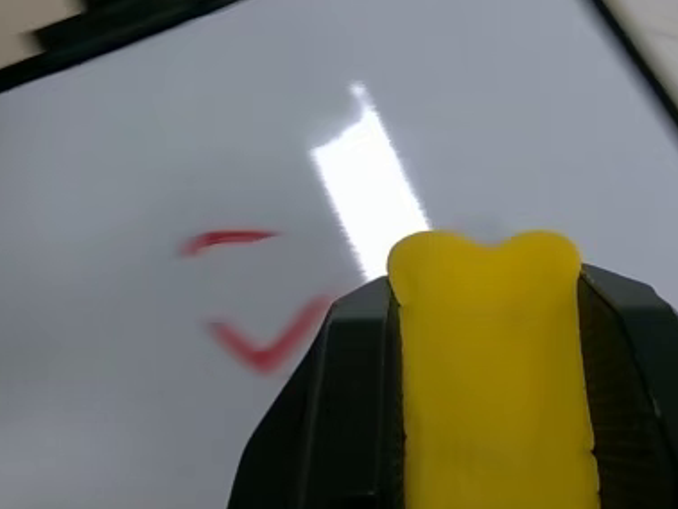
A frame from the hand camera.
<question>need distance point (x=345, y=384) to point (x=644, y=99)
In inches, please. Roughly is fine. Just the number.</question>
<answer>3</answer>
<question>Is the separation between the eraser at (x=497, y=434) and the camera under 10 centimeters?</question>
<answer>Yes</answer>
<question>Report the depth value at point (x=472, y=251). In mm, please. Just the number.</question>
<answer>99</answer>
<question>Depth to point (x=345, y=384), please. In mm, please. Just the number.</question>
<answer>73</answer>
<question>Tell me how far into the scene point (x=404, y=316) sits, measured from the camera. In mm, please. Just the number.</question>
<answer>92</answer>
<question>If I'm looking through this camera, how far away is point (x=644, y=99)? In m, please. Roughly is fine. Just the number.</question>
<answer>0.12</answer>
